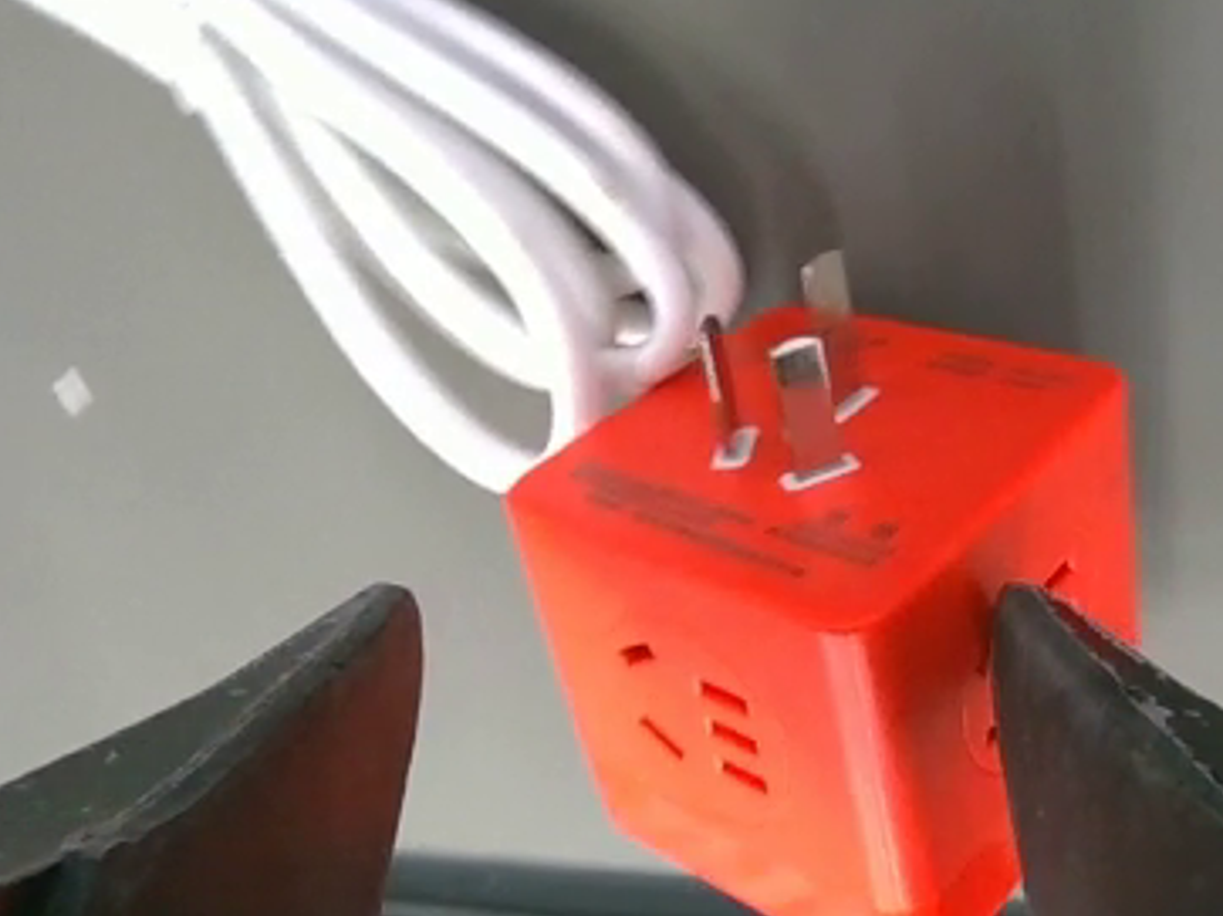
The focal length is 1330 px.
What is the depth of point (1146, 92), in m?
0.18
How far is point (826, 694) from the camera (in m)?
0.14
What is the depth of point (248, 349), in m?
0.24
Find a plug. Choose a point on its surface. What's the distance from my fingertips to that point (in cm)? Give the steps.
Where the fingertips would meet: at (703, 607), depth ≈ 14.9 cm
Plug: at (822, 650), depth ≈ 13.7 cm
Ahead = object depth - fingertip depth = 13.7 - 14.9 = -1.2 cm
Right of the fingertips ≈ 1.3 cm
Down from the fingertips ≈ 0.3 cm
Straight-line distance = √(ahead² + right² + down²) = √((-1.2)² + 1.3² + 0.3²) = 1.8 cm
